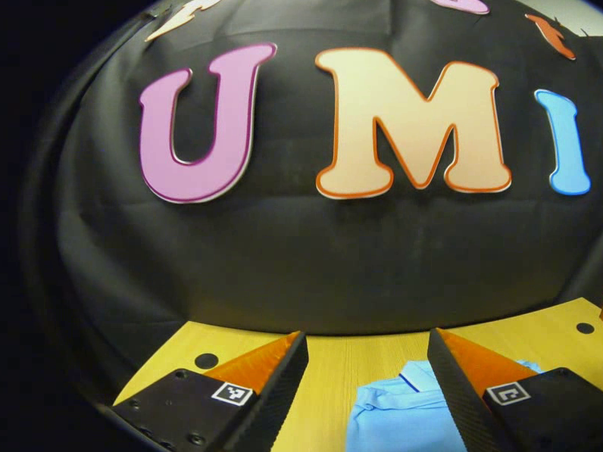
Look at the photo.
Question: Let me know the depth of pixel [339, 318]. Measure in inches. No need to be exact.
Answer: 16 inches

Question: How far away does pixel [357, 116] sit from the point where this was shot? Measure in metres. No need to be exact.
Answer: 0.32 metres

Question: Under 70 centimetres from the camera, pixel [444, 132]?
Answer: Yes

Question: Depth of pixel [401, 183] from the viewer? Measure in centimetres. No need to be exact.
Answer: 33 centimetres

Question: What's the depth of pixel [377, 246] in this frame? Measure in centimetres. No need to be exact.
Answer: 36 centimetres

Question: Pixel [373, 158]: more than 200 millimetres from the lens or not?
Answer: Yes

